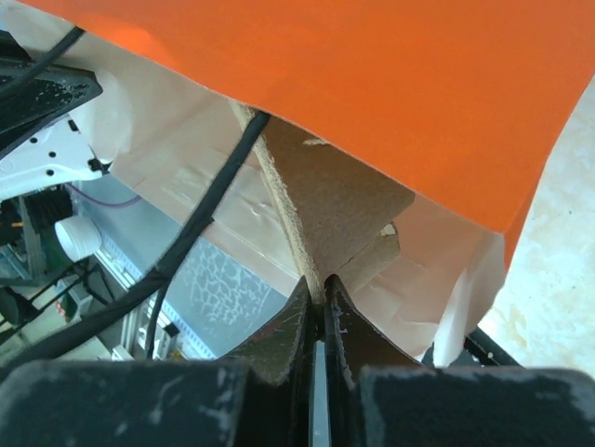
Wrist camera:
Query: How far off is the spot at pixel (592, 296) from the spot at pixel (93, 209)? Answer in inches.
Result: 36.3
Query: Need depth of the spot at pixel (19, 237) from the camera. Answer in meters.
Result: 3.402
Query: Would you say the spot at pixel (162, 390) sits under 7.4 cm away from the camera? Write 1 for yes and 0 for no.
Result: 1
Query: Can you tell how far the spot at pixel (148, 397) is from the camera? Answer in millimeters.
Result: 33
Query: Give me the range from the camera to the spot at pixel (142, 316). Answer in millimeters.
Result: 943
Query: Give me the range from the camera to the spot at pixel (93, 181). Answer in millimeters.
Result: 861
